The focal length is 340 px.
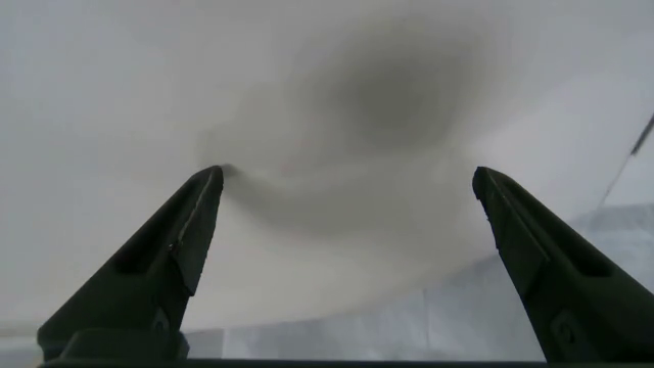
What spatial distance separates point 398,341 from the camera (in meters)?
0.650

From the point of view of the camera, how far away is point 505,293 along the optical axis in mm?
564

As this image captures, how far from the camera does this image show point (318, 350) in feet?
2.403

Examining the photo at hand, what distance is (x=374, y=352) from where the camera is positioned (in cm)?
67.2
